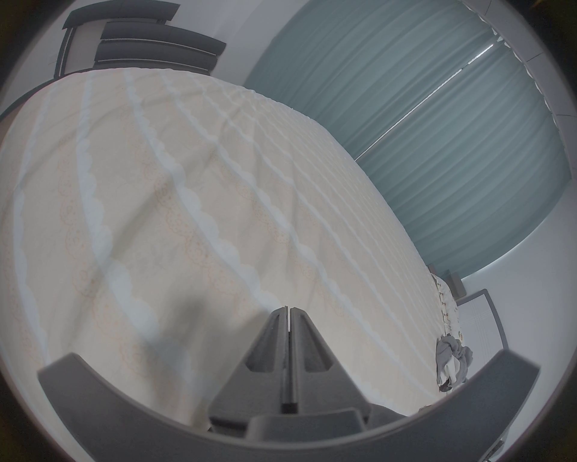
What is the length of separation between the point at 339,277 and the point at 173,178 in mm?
222

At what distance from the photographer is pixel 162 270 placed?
0.281ft

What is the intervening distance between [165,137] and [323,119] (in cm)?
152.0

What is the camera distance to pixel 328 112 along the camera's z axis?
1188mm

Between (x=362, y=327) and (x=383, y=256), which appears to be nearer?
(x=362, y=327)

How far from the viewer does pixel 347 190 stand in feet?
1.381

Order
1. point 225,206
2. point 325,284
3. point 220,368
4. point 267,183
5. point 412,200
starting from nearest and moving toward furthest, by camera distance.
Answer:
point 220,368 → point 225,206 → point 325,284 → point 267,183 → point 412,200

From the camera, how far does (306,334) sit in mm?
68

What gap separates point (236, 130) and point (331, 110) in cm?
140.0

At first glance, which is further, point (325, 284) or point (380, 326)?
point (380, 326)

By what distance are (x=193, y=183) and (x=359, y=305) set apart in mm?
252

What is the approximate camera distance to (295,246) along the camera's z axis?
0.583 feet

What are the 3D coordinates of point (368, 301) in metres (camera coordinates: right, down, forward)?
(0.126, 0.110, 0.215)

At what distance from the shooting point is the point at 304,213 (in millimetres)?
223

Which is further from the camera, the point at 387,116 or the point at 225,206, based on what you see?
the point at 387,116

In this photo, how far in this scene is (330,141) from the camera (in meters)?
0.762

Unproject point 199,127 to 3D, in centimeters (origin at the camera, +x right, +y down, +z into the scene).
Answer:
(-12.5, -14.6, 17.7)

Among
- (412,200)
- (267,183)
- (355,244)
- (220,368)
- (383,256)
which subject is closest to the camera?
(220,368)

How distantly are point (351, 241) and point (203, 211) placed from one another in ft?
0.808

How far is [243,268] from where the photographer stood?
12.6cm

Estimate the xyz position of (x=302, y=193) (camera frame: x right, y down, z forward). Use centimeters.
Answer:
(2.4, -6.2, 25.1)

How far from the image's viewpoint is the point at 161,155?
0.397 ft

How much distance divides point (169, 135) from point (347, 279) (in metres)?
0.299
